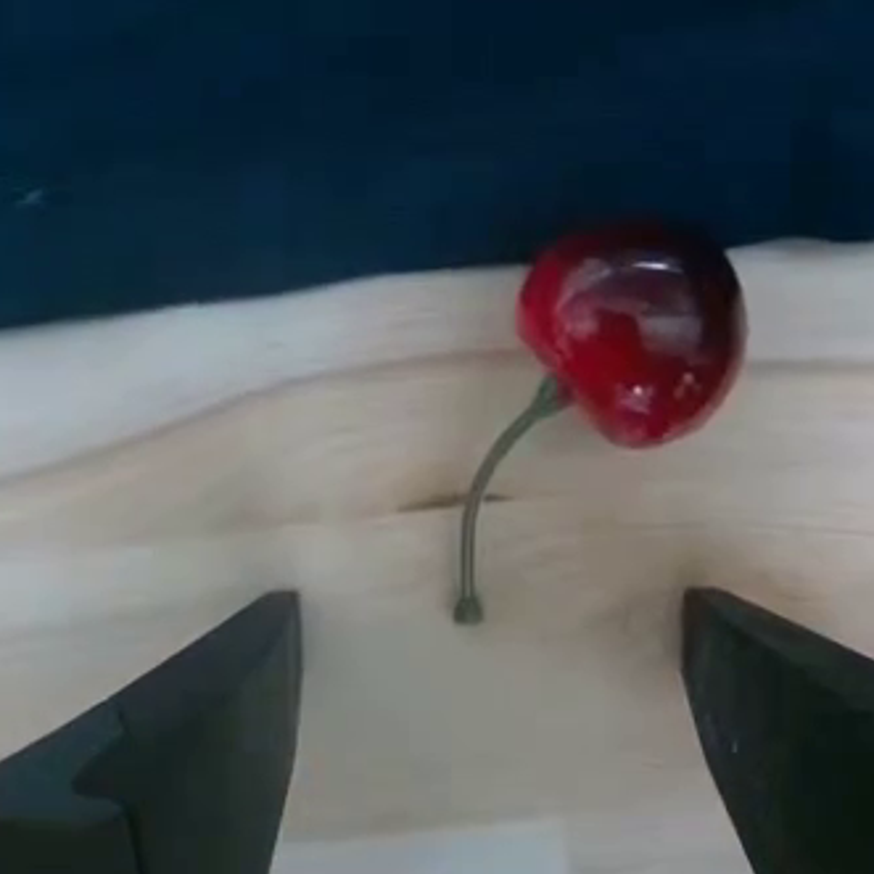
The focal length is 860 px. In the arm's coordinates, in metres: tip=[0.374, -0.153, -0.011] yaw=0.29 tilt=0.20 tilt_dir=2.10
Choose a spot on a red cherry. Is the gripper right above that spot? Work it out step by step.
Red cherry: at (635, 331)
Spot straight below the gripper: (494, 619)
Gap right in the image ≈ 0.014 m
Gap up in the image ≈ 0.037 m
Image right, in the arm's axes = (cos(yaw), sin(yaw)) = (cos(0.29), sin(0.29)) = (0.958, 0.286)
Image up, in the arm's axes = (-sin(yaw), cos(yaw)) = (-0.286, 0.958)
Move = gap right × image right + gap up × image up = 0.014 × (0.958, 0.286) + 0.037 × (-0.286, 0.958) = (0.003, 0.039) m
Goal = tip + move = (0.374, -0.153) + (0.003, 0.039) = (0.377, -0.114) m
Distance to move = √(0.003² + 0.039²) = 0.039 m
Lined up (within 0.02 m)? 0.039 ≥ 0.02, so no
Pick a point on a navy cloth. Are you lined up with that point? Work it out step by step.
Navy cloth: at (360, 125)
Spot straight below the gripper: (494, 619)
Gap right in the image ≈ -0.016 m
Gap up in the image ≈ 0.060 m
Image right, in the arm's axes = (cos(yaw), sin(yaw)) = (cos(0.29), sin(0.29)) = (0.958, 0.286)
Image up, in the arm's axes = (-sin(yaw), cos(yaw)) = (-0.286, 0.958)
Move = gap right × image right + gap up × image up = -0.016 × (0.958, 0.286) + 0.060 × (-0.286, 0.958) = (-0.032, 0.053) m
Goal = tip + move = (0.374, -0.153) + (-0.032, 0.053) = (0.342, -0.100) m
Distance to move = √((-0.032)² + 0.053²) = 0.062 m
Lined up (within 0.02 m)? 0.062 ≥ 0.02, so no
